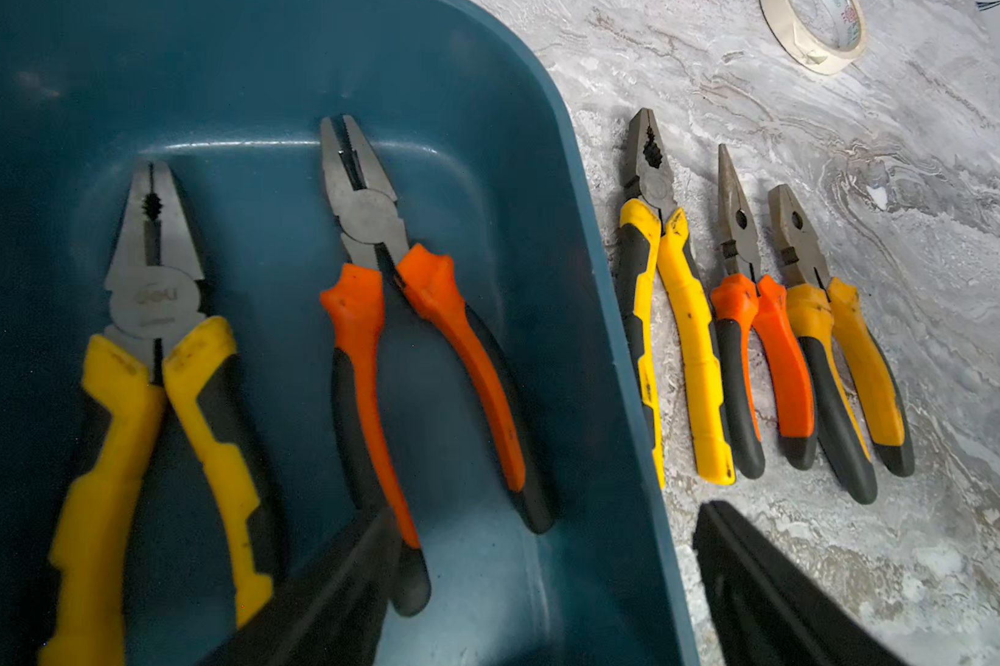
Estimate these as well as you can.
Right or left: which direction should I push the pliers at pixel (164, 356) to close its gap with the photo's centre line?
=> Right.
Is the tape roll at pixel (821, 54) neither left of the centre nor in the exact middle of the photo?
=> Yes.
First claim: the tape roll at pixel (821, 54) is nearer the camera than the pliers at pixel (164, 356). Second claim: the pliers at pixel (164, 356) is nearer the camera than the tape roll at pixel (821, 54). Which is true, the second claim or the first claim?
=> The second claim.
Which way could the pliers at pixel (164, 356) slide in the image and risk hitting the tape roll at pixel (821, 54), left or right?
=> Right.
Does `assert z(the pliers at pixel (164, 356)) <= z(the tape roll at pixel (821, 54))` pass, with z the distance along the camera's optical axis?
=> Yes.
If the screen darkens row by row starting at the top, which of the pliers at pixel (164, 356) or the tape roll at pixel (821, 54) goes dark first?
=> The tape roll.
